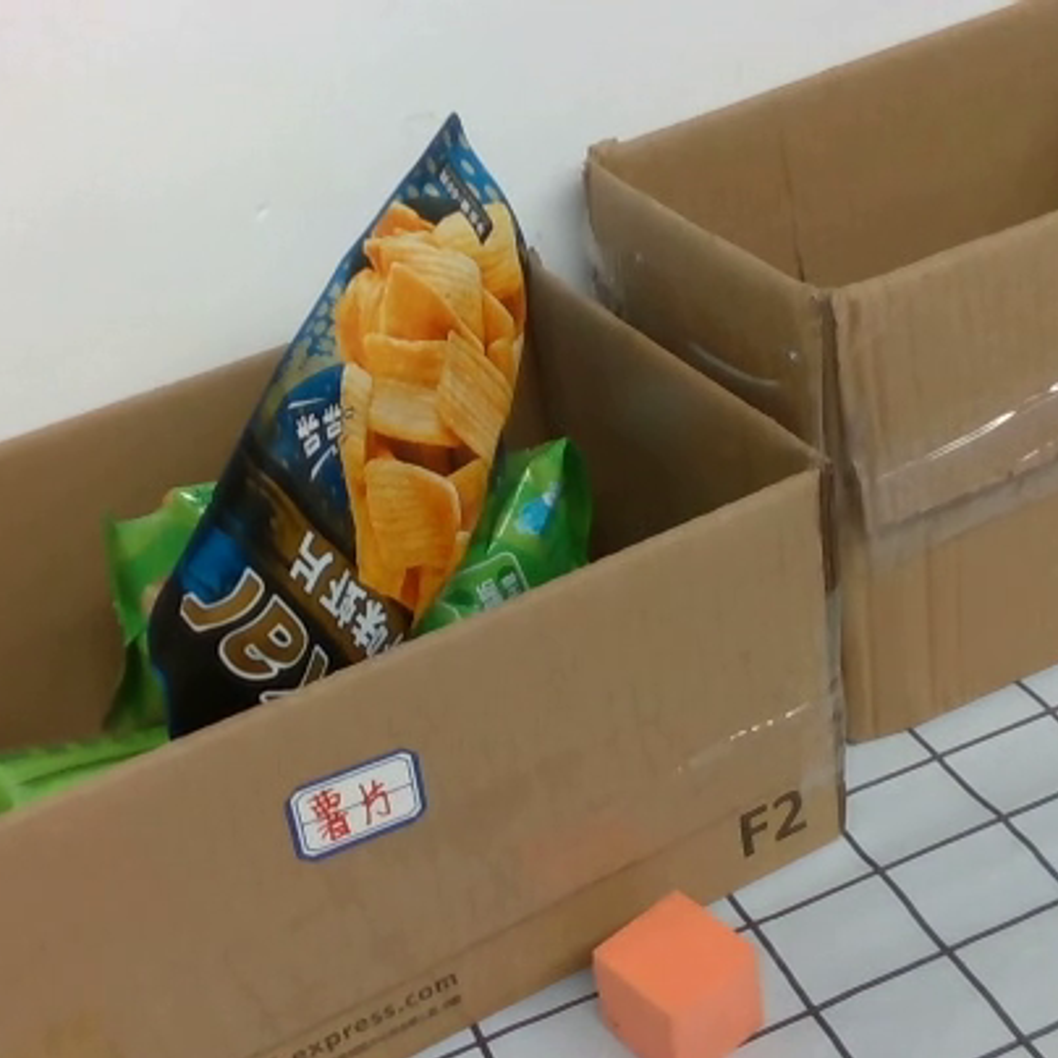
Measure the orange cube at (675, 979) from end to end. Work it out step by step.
Physical size: about 4.9 cm
Opposite edges: (628, 925), (734, 1048)
Apparent size = sqrt((734 - 628)^2 + (1048 - 925)^2) = 162 px
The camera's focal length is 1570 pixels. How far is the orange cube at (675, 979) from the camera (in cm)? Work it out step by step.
Distance = focal length * physical size / apparent size = 1570 * 4.9 / 162 = 47.5 cm
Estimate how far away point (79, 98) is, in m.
0.533
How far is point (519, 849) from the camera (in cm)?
47.5
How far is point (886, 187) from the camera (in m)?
0.655
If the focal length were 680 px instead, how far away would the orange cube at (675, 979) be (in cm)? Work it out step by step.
Distance = focal length * physical size / apparent size = 680 * 4.9 / 162 = 20.6 cm
